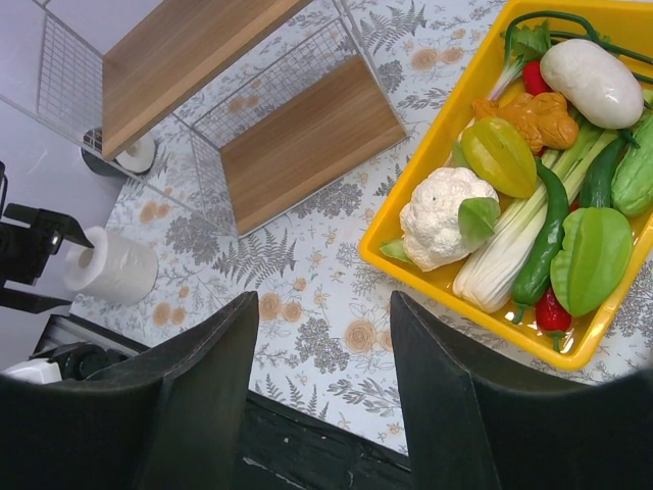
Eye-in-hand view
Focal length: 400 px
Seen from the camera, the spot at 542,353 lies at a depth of 34 centimeters.
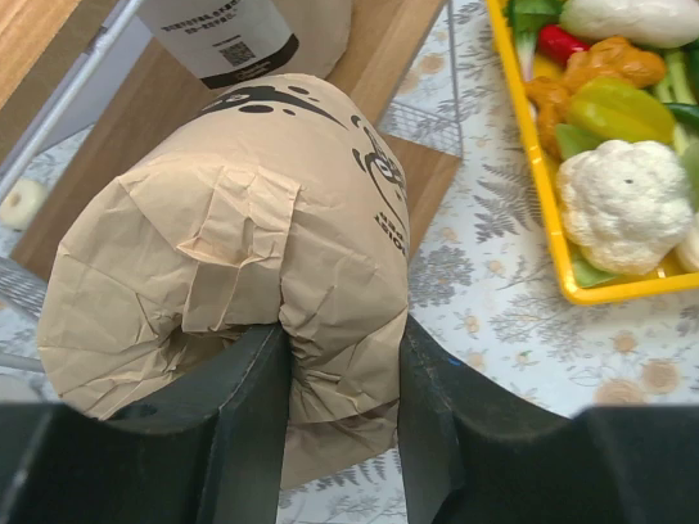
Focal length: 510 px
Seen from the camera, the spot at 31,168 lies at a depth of 69 centimeters.
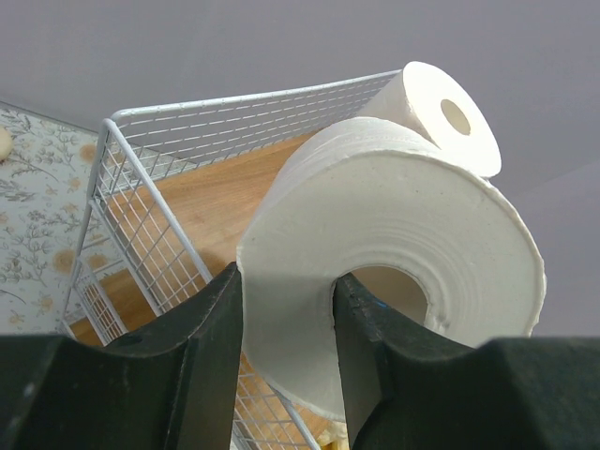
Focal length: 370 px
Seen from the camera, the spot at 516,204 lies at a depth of 91 centimeters.
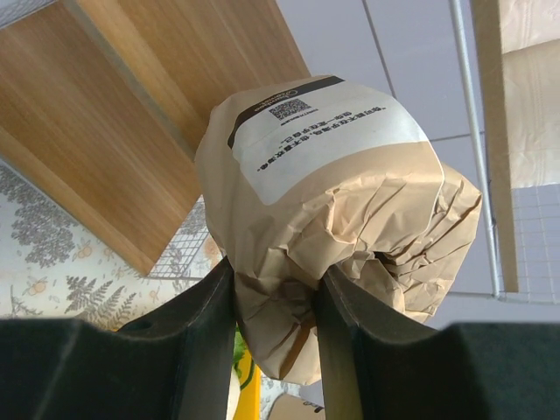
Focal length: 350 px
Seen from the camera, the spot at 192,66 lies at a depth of 22 centimeters.
